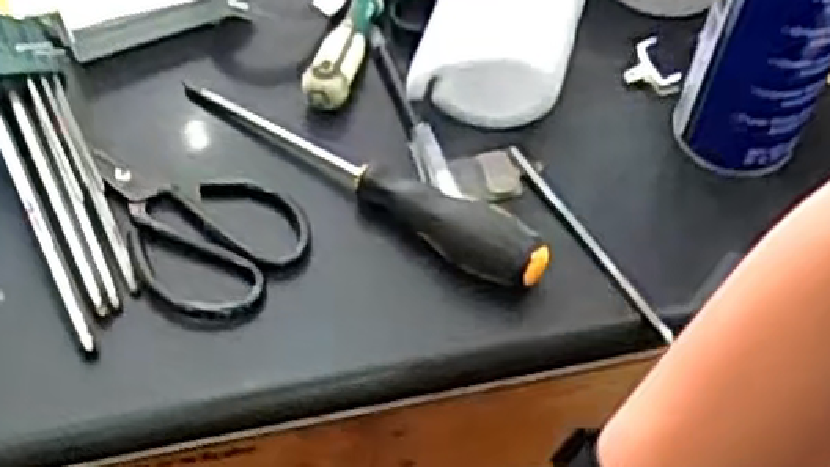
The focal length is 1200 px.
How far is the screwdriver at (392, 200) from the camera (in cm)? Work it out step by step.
Edges: (187, 85), (541, 277)
Real span across the view: about 20.7 cm
Apparent span = sqrt((541 - 187)^2 + (277 - 85)^2) = 403 px
Distance = focal length * real span / apparent span = 1200 * 20.7 / 403 = 61.6 cm
